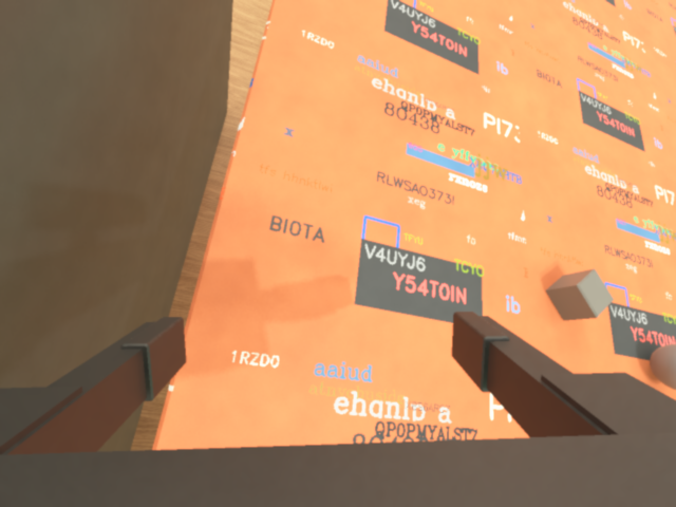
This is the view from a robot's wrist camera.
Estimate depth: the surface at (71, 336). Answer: Around 12.5 inches
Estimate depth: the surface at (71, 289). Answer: Around 11.6 inches
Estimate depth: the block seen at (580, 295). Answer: Around 10.1 inches
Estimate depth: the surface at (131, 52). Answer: Around 11.9 inches
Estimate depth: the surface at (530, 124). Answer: Around 13.2 inches
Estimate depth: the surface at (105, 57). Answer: Around 10.2 inches
